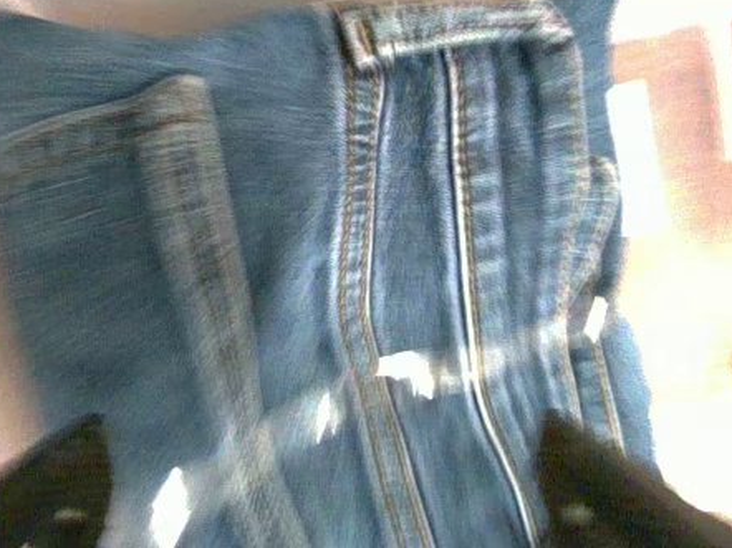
Q: Measure the gap from the fingertips to the jeans located at (360, 285). [inches]
A: The separation between the fingertips and the jeans located at (360, 285) measures 2.6 inches.
